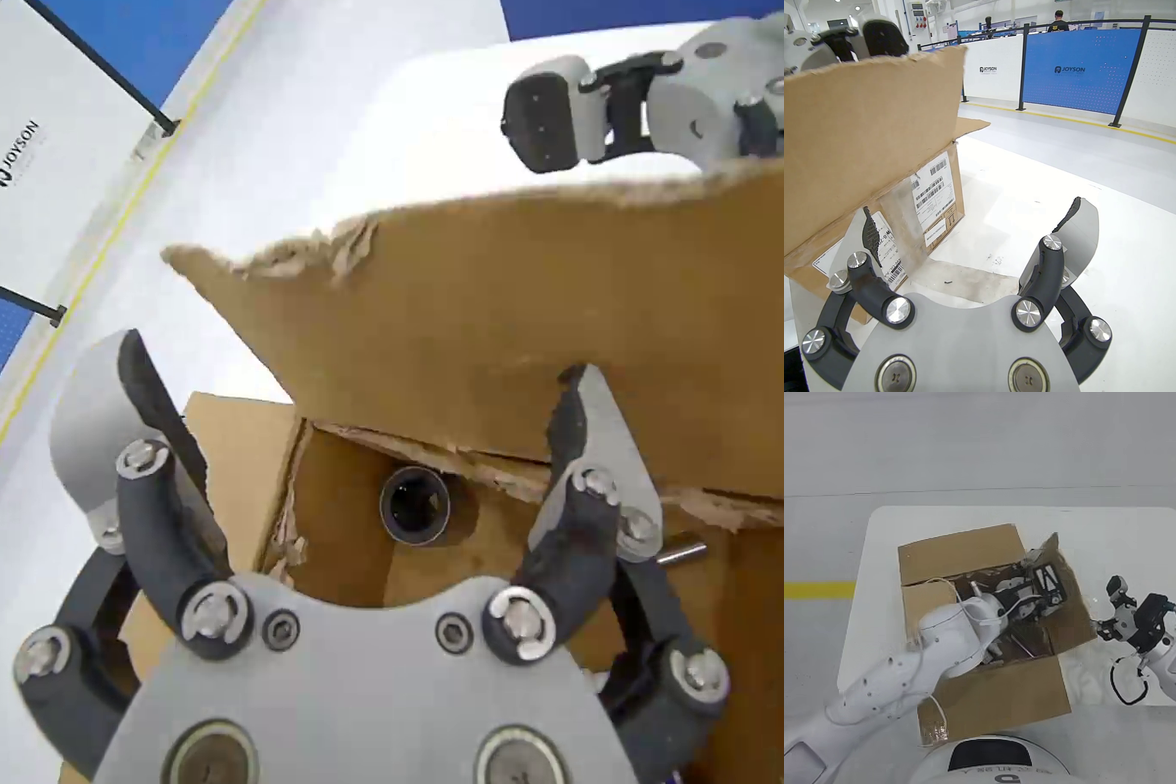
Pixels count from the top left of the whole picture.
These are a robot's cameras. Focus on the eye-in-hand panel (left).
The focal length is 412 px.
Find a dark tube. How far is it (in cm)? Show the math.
Location: (415, 503)
Endpoints: (380, 496), (451, 514)
Size in the image = sqrt((451 - 380)^2 + (514 - 496)^2) = 73 px
Physical size: about 5.2 cm
Distance = focal length * physical size / size in the image = 412 * 5.2 / 73 = 29.3 cm
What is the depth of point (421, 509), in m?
0.299
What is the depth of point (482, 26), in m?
1.567
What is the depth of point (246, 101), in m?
2.299
